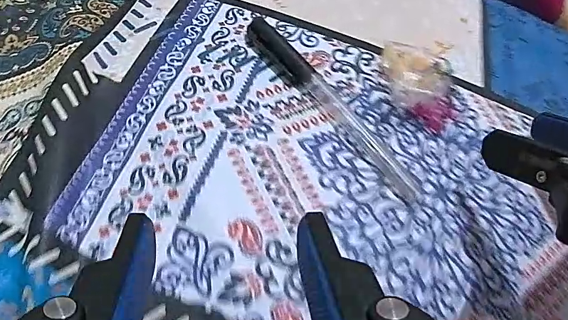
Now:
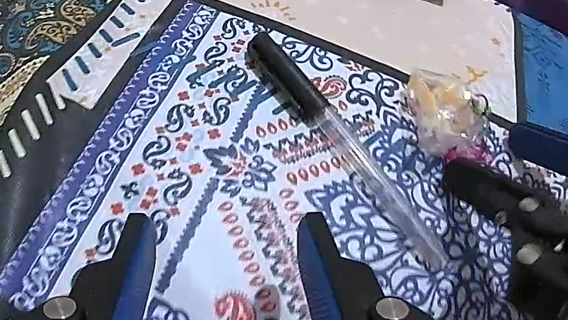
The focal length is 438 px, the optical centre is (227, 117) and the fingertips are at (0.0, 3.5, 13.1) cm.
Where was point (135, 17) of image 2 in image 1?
[152, 9]
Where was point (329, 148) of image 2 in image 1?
[317, 107]
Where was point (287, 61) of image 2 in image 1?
[281, 40]
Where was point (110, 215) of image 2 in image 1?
[140, 163]
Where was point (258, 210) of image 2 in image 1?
[260, 155]
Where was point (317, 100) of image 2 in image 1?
[307, 69]
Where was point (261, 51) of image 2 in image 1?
[258, 33]
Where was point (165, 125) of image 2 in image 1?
[182, 92]
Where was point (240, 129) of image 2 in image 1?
[243, 93]
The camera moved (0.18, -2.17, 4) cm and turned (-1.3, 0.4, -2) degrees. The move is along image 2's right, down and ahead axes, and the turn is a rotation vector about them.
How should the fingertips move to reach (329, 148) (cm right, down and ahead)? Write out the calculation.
Same point in image 1: (317, 107)
Lens distortion: small
Corrected for the turn = (317, 107) rotated by (1.3, -0.4, 2) degrees = (314, 100)
Disparity in y = 100 - 148 = -48 px
Pixels from centre = 100 - 117 = -17 px
Depth = (focal length * move down - pixels from centre * move ahead) / disparity = (438 * (-2.17) - (-17) * 4) / (-48) = (-950.46 - (-68)) / (-48) = -882.46 / (-48) = 18.4 cm
Right of the camera: about 4.4 cm
Down from the camera: about 1.4 cm
Offset = (right, down, depth) - fingertips = (4.4, 1.4, 18.4) - (0.0, 3.5, 13.1) = (4.4, -2.1, 5.3) cm
Between the fingers? no
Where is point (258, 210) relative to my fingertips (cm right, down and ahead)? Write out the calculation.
Same point in image 1: (260, 155)
Lens distortion: small
Corrected for the turn = (260, 155) rotated by (1.3, -0.4, 2) degrees = (256, 146)
Disparity in y = 146 - 210 = -64 px
Pixels from centre = 146 - 117 = 29 px
Depth = (focal length * move down - pixels from centre * move ahead) / disparity = (438 * (-2.17) - 29 * 4) / (-64) = (-950.46 - 116) / (-64) = -1066.46 / (-64) = 16.7 cm
Right of the camera = (x - centre x) * depth / focal length = (258 - 227) * 16.7 / 438 = 1.2 cm
Down from the camera = (y - centre y) * depth / focal length = (210 - 117) * 16.7 / 438 = 3.5 cm
Offset = (right, down, depth) - fingertips = (1.2, 3.5, 16.7) - (0.0, 3.5, 13.1) = (1.2, 0.0, 3.6) cm
Between the fingers? no
